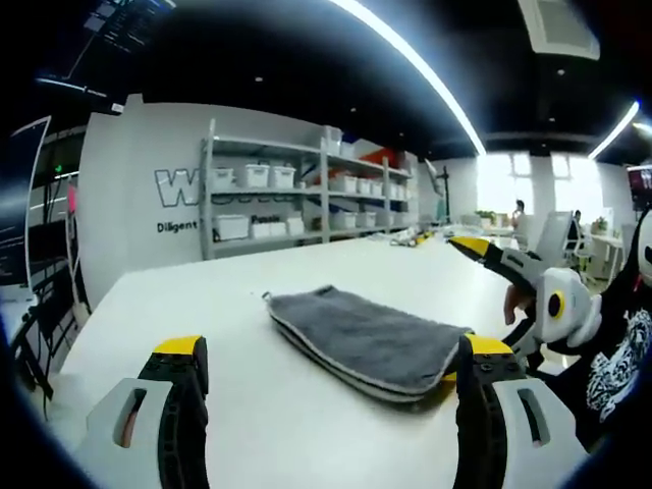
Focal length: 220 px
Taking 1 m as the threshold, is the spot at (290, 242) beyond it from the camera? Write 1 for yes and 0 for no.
1
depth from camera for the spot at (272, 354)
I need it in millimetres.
about 285 mm
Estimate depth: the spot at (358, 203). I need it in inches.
about 167.2 in
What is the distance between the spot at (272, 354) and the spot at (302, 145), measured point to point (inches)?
about 137.0 in
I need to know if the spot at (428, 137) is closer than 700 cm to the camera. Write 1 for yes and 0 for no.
1
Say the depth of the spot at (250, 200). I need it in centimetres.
about 274.2 cm
